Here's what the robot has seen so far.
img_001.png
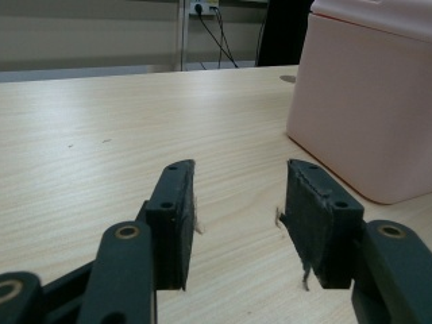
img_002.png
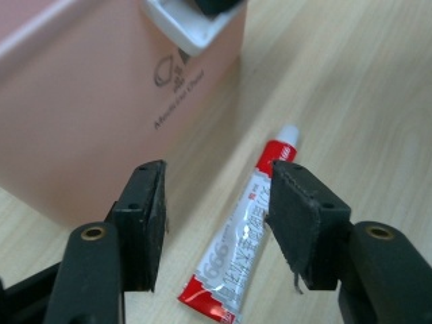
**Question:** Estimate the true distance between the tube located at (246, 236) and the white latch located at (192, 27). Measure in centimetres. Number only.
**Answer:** 10.9

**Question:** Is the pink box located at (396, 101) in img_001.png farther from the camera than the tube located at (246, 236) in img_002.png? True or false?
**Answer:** True.

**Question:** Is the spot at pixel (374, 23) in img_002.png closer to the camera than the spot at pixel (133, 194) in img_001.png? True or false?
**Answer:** False.

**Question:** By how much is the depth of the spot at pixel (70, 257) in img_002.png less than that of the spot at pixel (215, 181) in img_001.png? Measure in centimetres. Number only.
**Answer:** 20.5

